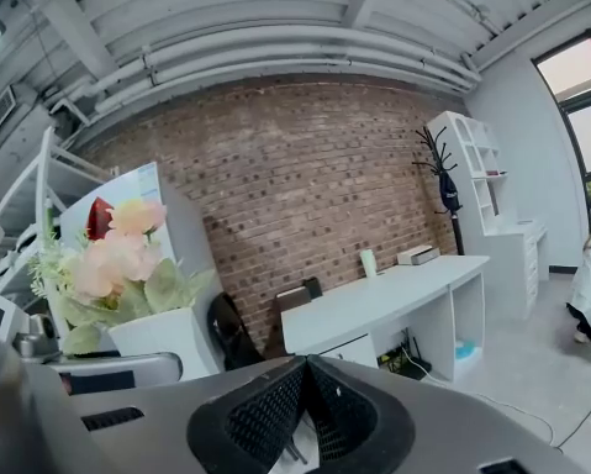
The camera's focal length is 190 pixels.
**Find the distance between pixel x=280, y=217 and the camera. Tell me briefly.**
It's about 1.24 metres away.

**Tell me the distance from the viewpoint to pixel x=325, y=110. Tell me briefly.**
Depth: 1.38 metres.

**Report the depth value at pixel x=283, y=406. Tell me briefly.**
It's roughly 0.07 metres from the lens.

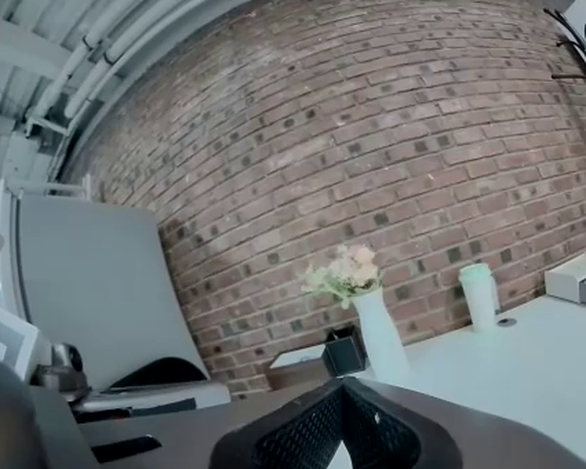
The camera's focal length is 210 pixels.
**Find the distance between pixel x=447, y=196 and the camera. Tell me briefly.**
It's about 0.53 metres away.

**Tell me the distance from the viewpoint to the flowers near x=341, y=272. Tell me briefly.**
Depth: 0.43 metres.

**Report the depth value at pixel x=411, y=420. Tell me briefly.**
It's roughly 0.05 metres from the lens.

